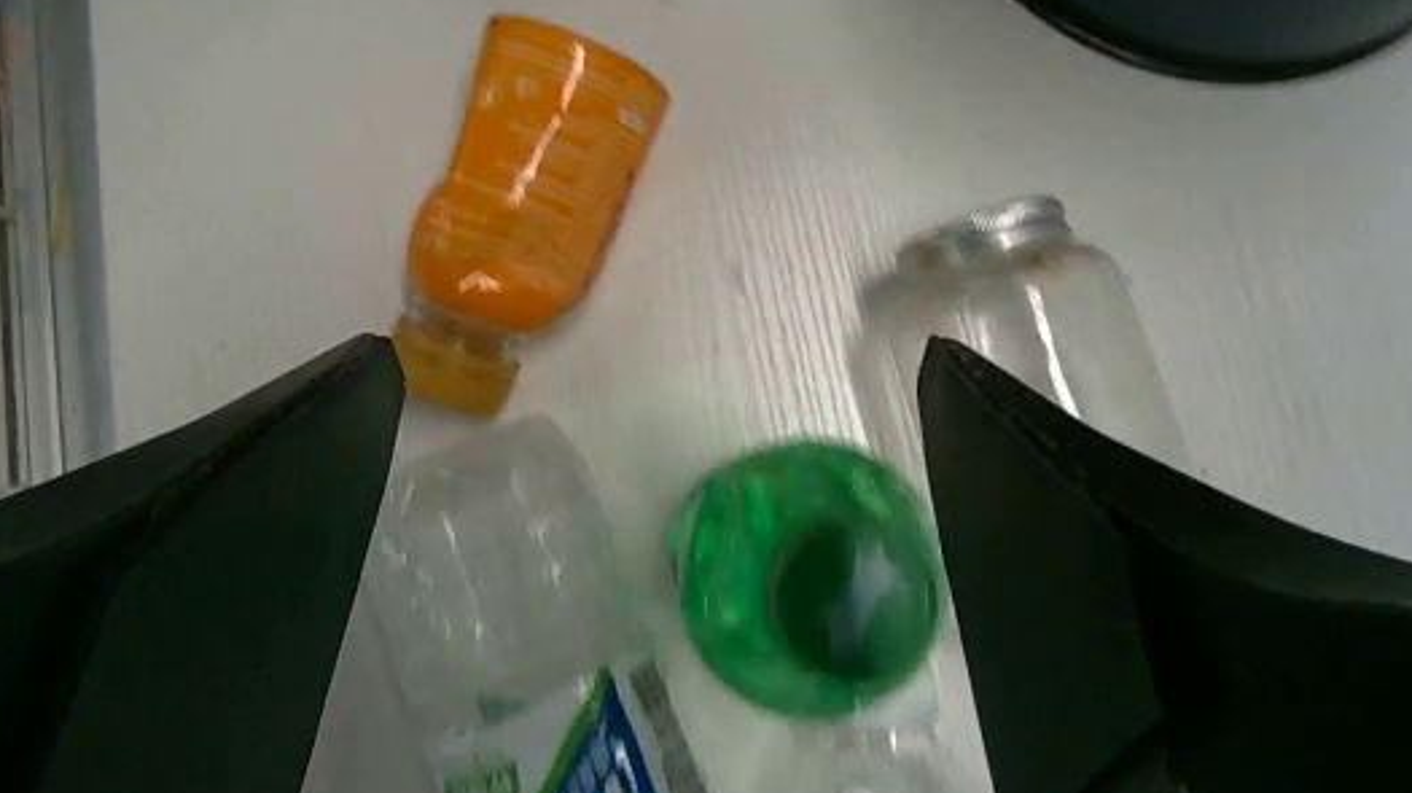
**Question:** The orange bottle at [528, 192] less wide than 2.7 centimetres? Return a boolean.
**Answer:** false

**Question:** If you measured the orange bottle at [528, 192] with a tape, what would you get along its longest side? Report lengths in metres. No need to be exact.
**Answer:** About 0.12 metres.

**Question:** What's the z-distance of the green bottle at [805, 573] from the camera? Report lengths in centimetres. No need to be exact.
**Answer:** Roughly 19 centimetres from the viewpoint.

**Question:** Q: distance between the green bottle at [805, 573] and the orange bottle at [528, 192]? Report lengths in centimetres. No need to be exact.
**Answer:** The distance is about 16 centimetres.

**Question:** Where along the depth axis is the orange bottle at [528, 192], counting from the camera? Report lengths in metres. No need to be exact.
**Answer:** It's 0.31 metres away.

